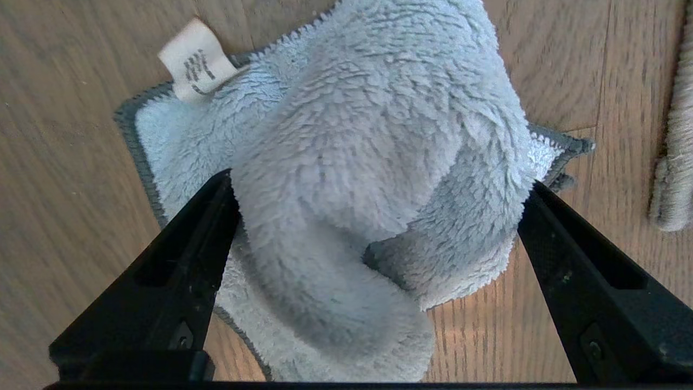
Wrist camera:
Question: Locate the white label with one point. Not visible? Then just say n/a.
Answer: 196,60

